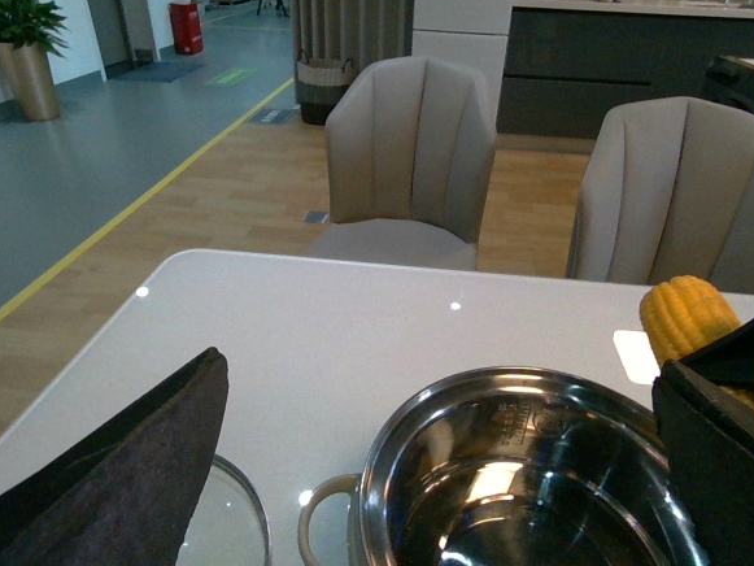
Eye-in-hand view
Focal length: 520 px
- The pot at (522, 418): still ahead of the fingertips after they advance 50 cm in the direction they face? Yes or no?
- No.
- Teleop check: in the wrist view, should I jog up or down to line up with the pot, and how far? Use centimetres.
- Down: 23.4 cm.
- Is the pot left or right of the robot hand?
- Right.
